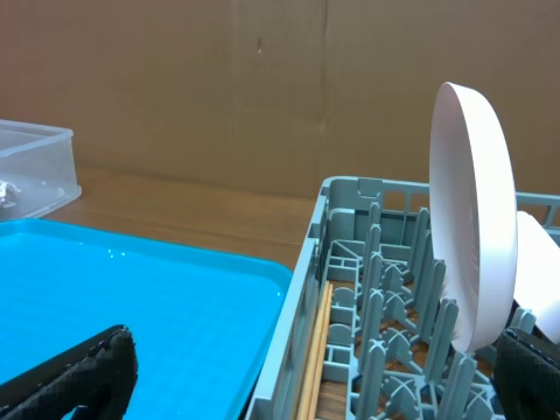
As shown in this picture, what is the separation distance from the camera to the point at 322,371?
299 millimetres

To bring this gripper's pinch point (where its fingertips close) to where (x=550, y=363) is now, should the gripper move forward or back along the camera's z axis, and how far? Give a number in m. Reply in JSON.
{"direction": "back", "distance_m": 0.026}

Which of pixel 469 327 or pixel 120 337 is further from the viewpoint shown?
pixel 469 327

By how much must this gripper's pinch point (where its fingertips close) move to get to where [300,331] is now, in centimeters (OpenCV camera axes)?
(0.6, 4.7, 15.7)

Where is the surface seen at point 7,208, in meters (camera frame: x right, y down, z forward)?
(-0.365, -0.002, 0.541)

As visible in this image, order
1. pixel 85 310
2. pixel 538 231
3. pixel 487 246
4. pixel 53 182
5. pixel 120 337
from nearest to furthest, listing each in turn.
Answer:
1. pixel 120 337
2. pixel 487 246
3. pixel 538 231
4. pixel 85 310
5. pixel 53 182

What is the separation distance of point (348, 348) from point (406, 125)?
369mm

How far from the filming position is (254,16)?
1.844 feet

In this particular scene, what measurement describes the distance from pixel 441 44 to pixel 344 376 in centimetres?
44.4

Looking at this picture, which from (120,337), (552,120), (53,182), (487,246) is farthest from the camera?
(53,182)

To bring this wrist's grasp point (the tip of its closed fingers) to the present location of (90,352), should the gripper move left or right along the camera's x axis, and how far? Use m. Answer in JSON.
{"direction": "left", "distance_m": 0.047}

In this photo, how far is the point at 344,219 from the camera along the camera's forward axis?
0.457m

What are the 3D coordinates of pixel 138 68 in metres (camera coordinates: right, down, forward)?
(-0.237, -0.239, 0.659)

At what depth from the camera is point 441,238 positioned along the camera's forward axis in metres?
0.308

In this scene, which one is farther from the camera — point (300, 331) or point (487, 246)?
point (300, 331)

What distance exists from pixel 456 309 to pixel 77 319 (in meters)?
0.338

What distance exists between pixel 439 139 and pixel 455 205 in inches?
2.16

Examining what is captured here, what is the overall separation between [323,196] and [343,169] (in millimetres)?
239

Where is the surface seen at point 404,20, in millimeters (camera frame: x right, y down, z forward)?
(170, -259, 500)

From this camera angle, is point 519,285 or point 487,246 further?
point 519,285

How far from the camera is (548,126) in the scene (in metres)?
0.494

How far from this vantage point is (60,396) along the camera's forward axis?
0.072 meters

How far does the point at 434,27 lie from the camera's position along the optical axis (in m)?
0.492

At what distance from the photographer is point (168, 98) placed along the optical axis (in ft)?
2.176

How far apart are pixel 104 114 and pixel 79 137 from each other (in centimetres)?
8.1

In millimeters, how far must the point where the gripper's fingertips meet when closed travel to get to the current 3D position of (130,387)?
46

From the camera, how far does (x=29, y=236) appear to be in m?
0.520
